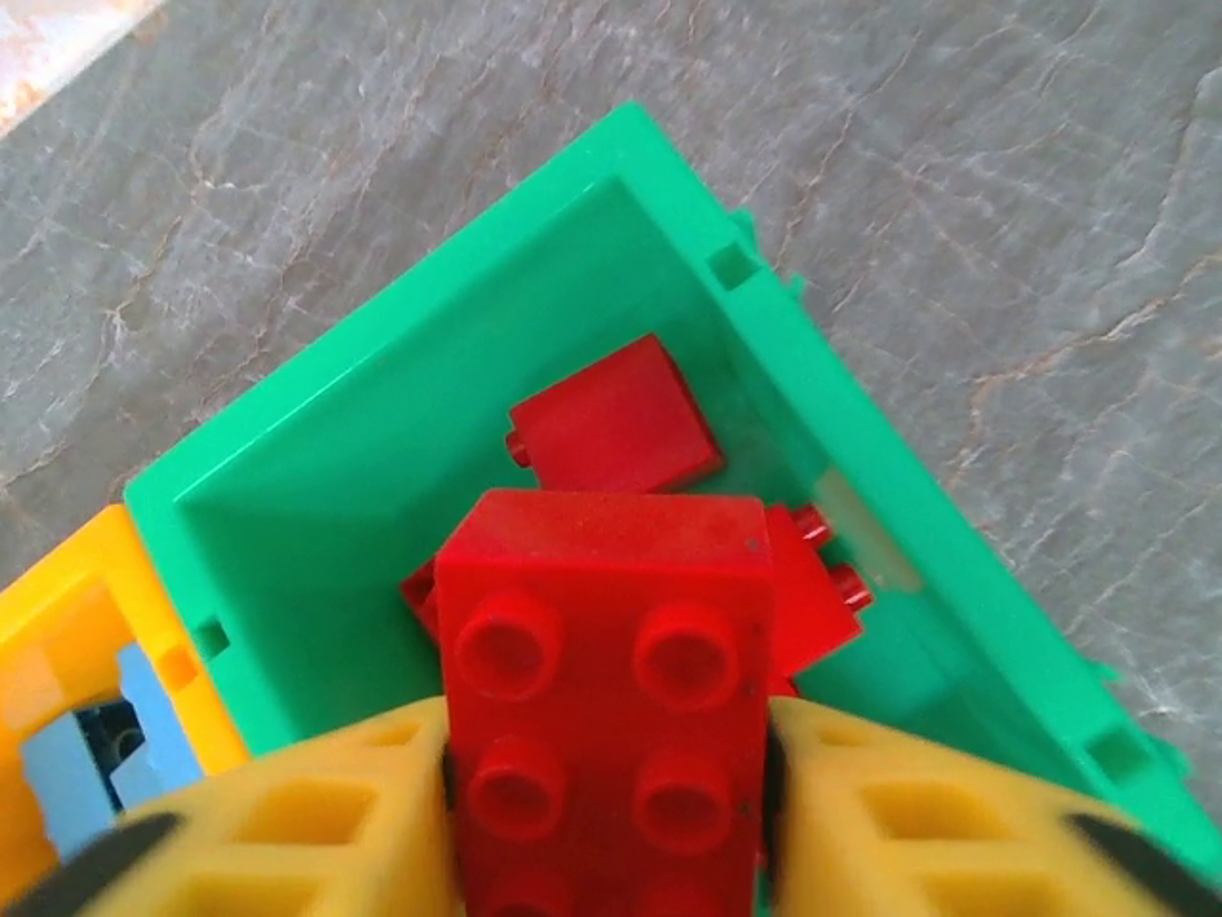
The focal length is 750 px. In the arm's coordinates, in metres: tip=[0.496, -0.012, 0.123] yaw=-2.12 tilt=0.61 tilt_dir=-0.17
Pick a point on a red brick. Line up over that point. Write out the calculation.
Red brick: at (608, 633)
Going straight down, the gripper lands at: (621, 733)
Gap right in the picture ≈ 0.006 m
Gap up in the picture ≈ 0.015 m
Picture right, in the arm's axes = (cos(yaw), sin(yaw)) = (cos(-2.12), sin(-2.12)) = (-0.522, -0.853)
Picture up, in the arm's axes = (-sin(yaw), cos(yaw)) = (0.853, -0.522)
Move = gap right × picture right + gap up × picture up = 0.006 × (-0.522, -0.853) + 0.015 × (0.853, -0.522) = (0.010, -0.013) m
Goal = tip + move = (0.496, -0.012) + (0.010, -0.013) = (0.506, -0.025) m
Distance to move = √(0.010² + (-0.013)²) = 0.016 m
Already lined up (within 0.02 m)? 0.016 < 0.02, so yes
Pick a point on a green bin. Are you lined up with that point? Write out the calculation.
Green bin: at (327, 518)
Going straight down, the gripper lands at: (621, 733)
Gap right in the picture ≈ -0.083 m
Gap up in the picture ≈ 0.028 m
Picture right, in the arm's axes = (cos(yaw), sin(yaw)) = (cos(-2.12), sin(-2.12)) = (-0.522, -0.853)
Picture up, in the arm's axes = (-sin(yaw), cos(yaw)) = (0.853, -0.522)
Move = gap right × picture right + gap up × picture up = -0.083 × (-0.522, -0.853) + 0.028 × (0.853, -0.522) = (0.067, 0.056) m
Goal = tip + move = (0.496, -0.012) + (0.067, 0.056) = (0.563, 0.044) m
Distance to move = √(0.067² + 0.056²) = 0.087 m
Lined up (within 0.02 m)? 0.087 ≥ 0.02, so no
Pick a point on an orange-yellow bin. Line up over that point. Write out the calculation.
Orange-yellow bin: at (58, 633)
Going straight down, the gripper lands at: (621, 733)
Gap right in the picture ≈ -0.128 m
Gap up in the picture ≈ 0.004 m
Picture right, in the arm's axes = (cos(yaw), sin(yaw)) = (cos(-2.12), sin(-2.12)) = (-0.522, -0.853)
Picture up, in the arm's axes = (-sin(yaw), cos(yaw)) = (0.853, -0.522)
Move = gap right × picture right + gap up × picture up = -0.128 × (-0.522, -0.853) + 0.004 × (0.853, -0.522) = (0.070, 0.107) m
Goal = tip + move = (0.496, -0.012) + (0.070, 0.107) = (0.566, 0.095) m
Distance to move = √(0.070² + 0.107²) = 0.128 m
Already lined up (within 0.02 m)? 0.128 ≥ 0.02, so no
